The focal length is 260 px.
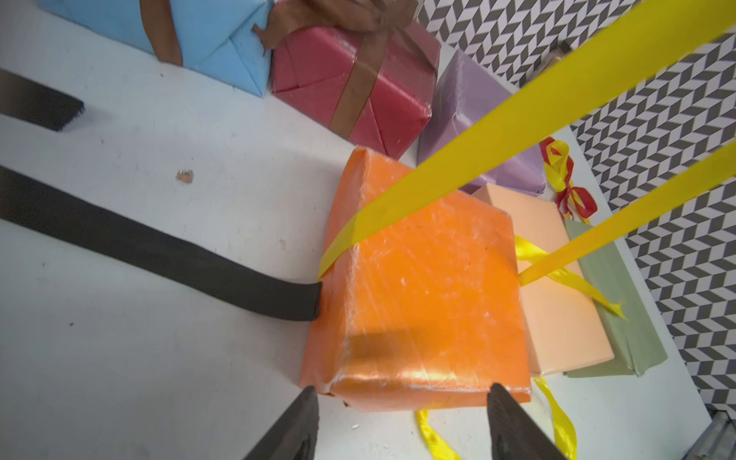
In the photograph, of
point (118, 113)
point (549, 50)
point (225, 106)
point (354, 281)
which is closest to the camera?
point (354, 281)

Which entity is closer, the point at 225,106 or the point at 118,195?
the point at 118,195

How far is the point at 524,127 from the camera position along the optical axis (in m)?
0.067

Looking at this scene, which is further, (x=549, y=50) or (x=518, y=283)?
(x=549, y=50)

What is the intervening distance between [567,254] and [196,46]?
302 millimetres

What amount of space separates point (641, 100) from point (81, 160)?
0.960 metres

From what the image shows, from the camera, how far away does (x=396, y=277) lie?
142 mm

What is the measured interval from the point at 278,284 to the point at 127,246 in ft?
0.285

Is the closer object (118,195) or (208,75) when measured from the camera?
(118,195)

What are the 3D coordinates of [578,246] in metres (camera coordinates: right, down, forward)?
(0.119, 0.003, 0.157)

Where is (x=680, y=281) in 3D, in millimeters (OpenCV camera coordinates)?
(612, 78, 529)

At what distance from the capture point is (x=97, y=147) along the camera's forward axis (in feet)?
0.540

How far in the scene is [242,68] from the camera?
0.706 ft

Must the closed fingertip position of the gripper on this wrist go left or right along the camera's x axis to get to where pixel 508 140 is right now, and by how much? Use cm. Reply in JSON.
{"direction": "right", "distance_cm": 3.4}

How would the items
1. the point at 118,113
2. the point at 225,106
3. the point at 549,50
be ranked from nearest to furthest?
the point at 118,113 < the point at 225,106 < the point at 549,50

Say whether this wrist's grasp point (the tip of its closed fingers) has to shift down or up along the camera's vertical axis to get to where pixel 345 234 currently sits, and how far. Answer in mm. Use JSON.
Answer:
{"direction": "up", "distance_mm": 54}

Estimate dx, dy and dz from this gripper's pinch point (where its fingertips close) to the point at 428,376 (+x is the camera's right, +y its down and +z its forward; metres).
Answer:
(0.022, 0.013, 0.035)

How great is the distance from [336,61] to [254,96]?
0.087 metres

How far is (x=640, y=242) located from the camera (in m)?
0.588

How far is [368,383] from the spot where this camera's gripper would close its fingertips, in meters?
0.025

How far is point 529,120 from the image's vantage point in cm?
6.7

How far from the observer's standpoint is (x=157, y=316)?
5.82 inches

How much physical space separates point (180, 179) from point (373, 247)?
150 mm

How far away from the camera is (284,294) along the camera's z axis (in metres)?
0.183

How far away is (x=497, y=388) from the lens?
8.7 cm

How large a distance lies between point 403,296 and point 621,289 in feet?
1.089

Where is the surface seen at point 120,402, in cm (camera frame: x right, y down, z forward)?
(-13.3, 7.6, 12.9)
